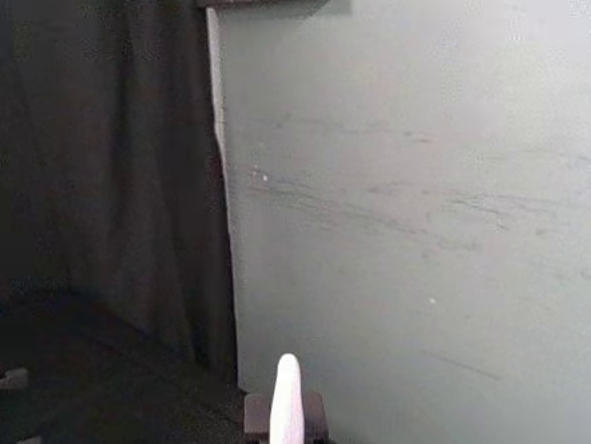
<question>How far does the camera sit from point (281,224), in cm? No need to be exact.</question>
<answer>It's about 95 centimeters away.</answer>
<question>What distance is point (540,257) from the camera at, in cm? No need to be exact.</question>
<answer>Around 69 centimeters.</answer>
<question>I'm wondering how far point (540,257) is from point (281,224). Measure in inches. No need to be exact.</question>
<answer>Looks like 17 inches.</answer>
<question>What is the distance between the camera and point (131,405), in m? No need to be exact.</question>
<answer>0.63 meters or so.</answer>
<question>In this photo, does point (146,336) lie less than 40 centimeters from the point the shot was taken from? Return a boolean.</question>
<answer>False</answer>
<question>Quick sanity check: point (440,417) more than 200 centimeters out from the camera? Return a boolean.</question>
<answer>False</answer>
